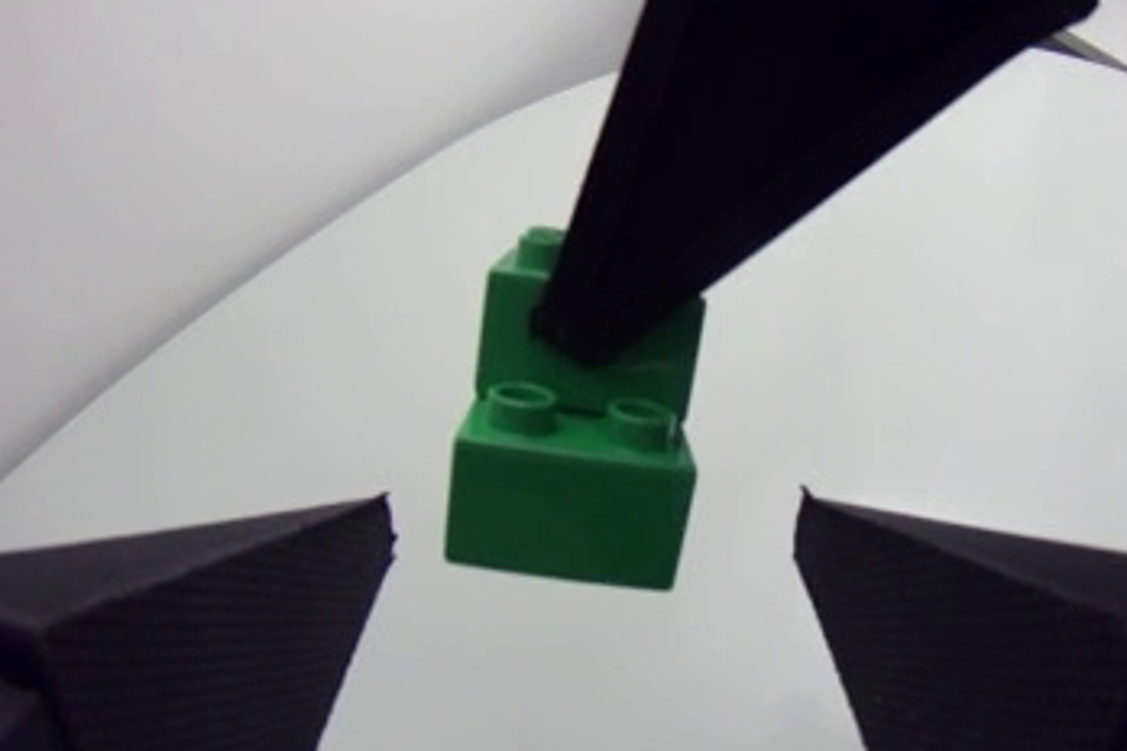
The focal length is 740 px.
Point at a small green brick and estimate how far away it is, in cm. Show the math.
Location: (568, 480)
Opposite edges: (455, 467), (689, 501)
Size in pixels = sqrt((689 - 455)**2 + (501 - 467)**2) = 236 px
Real size ~ 3.1 cm
Depth = focal length * real size / size in pixels = 740 * 3.1 / 236 = 9.7 cm
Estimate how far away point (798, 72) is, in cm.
7.6
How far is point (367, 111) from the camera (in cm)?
71.2
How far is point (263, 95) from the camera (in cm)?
62.1
